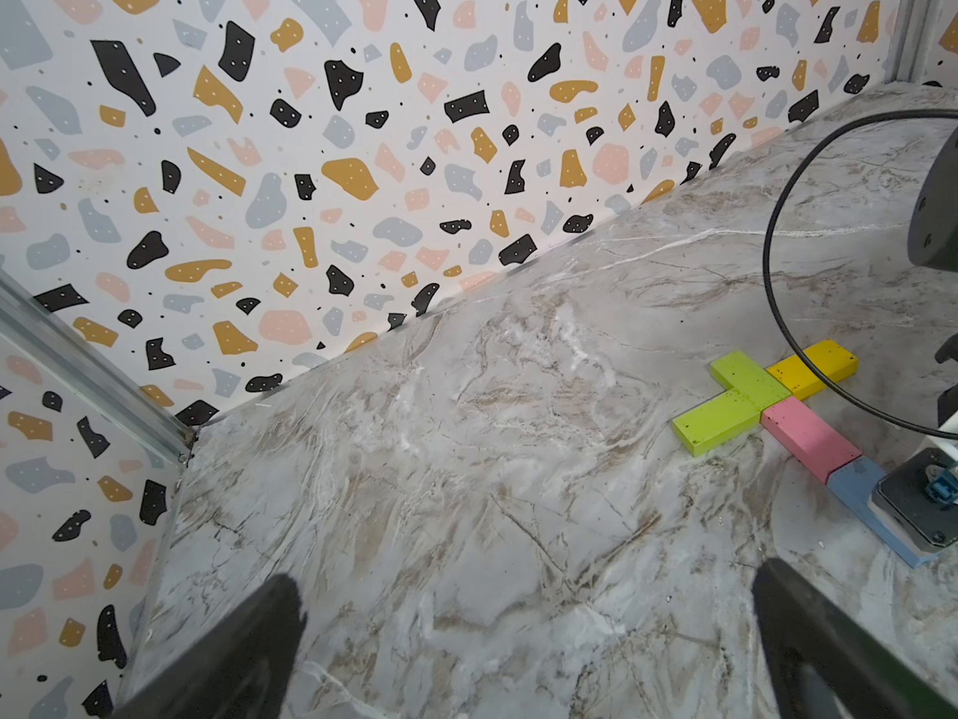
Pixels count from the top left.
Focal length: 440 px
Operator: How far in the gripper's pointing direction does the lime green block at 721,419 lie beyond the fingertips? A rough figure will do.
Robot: Around 218 millimetres forward.
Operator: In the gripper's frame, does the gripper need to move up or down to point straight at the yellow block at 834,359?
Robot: Move down.
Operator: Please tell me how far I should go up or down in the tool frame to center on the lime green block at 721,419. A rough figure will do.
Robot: It's 116 millimetres down.
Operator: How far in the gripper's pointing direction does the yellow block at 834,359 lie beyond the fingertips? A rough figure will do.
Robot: Around 248 millimetres forward.
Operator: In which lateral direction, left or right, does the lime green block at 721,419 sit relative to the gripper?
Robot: I'm going with right.
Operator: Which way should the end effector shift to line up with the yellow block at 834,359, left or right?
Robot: Right, I think.
